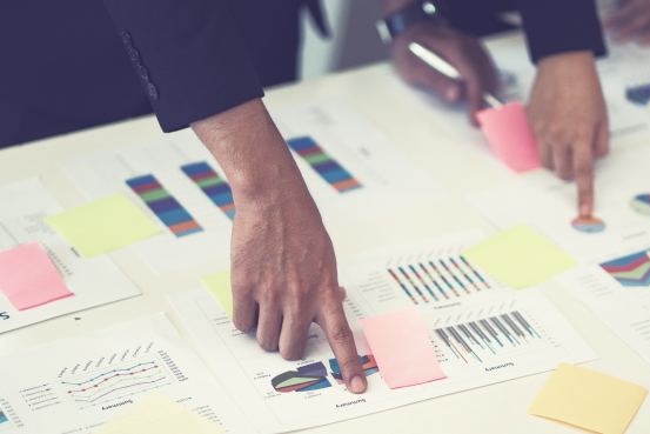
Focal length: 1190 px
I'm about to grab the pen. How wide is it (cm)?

approx. 1.0 centimetres

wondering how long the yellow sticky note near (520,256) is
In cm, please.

approx. 8.8 centimetres

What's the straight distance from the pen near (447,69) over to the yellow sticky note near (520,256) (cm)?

approx. 25.6 centimetres

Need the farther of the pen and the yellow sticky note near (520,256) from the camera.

the pen

